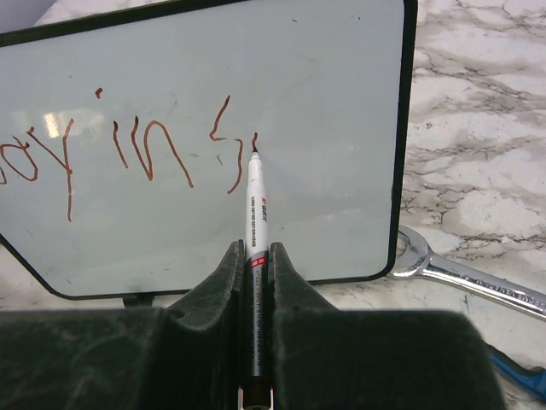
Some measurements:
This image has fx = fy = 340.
1. Does pixel (137, 82) lie farther from the camera than pixel (338, 286)? Reply YES or NO.
NO
2. Less than 5.4 inches between the lens and pixel (143, 153)? Reply YES or NO.
NO
3. I want to know how far pixel (338, 286) is from pixel (486, 253). Answer in inches.
5.0 inches
4. Distance of pixel (486, 253) from the lens, in inches?
11.0 inches
5. From where this photo was taken, how far away is pixel (397, 265), in inches?
11.1 inches
6. I need the actual distance from pixel (438, 32) to pixel (397, 265), not the on-screen one. Answer in inches.
11.8 inches
7. How far is pixel (422, 79) from where the picture was taken, in inches?
14.7 inches
